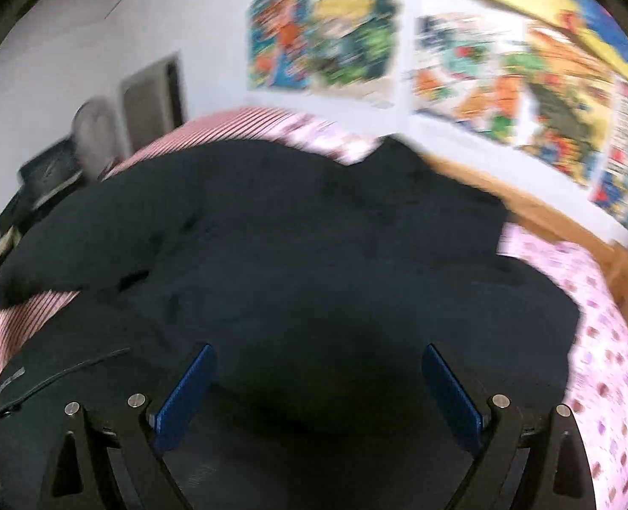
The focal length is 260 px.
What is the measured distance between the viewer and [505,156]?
48.8 centimetres

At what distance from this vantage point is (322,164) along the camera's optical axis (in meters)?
0.341

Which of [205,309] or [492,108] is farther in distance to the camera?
[492,108]

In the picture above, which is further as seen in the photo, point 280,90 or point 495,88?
point 280,90

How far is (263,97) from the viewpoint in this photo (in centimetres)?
77.0

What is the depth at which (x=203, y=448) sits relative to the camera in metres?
0.121

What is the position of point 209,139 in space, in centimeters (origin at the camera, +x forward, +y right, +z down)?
(36.1, -16.4, -18.4)

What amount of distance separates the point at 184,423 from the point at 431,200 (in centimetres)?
34.8

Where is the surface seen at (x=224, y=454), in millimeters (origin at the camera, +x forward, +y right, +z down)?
(121, -56, 122)

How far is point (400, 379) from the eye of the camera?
15.0 centimetres

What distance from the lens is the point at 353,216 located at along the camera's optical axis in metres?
0.244

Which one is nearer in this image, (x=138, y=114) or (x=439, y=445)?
(x=439, y=445)

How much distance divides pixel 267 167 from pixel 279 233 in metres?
0.116

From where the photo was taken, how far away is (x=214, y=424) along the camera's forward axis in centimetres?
13.5

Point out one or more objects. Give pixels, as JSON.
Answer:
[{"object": "zip", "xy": [43, 384]}]

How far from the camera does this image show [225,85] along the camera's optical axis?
81.3cm

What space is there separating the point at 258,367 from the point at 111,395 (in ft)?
0.404

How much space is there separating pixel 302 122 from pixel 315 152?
0.332 feet
